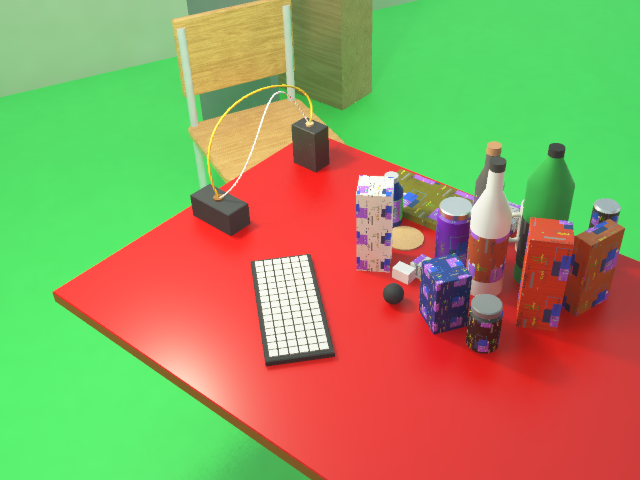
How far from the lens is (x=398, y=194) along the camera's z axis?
1762 millimetres

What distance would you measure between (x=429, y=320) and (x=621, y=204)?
6.301ft

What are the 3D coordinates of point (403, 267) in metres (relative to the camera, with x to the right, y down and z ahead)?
(0.172, 0.057, 1.660)

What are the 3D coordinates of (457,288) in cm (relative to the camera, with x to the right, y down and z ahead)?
(25.4, 8.9, 148.3)

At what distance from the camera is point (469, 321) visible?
147.1 centimetres

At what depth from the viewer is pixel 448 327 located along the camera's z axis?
1.54 meters

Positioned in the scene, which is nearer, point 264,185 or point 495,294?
point 495,294

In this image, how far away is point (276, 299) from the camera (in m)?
1.61

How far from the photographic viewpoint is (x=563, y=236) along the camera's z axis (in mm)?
1424

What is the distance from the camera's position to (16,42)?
12.997 feet

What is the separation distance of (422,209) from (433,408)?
1.865ft

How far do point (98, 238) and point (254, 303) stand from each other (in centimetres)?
164.9

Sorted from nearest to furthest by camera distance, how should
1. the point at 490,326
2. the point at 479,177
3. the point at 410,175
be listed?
the point at 490,326
the point at 479,177
the point at 410,175

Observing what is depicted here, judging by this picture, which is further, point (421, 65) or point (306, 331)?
point (421, 65)

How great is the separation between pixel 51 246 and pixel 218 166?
2.843 ft

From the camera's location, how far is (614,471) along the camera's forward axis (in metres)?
1.28

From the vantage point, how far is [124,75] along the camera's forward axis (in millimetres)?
4224

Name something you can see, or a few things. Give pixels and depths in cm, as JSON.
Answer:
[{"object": "coaster", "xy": [406, 238], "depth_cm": 177.4}]
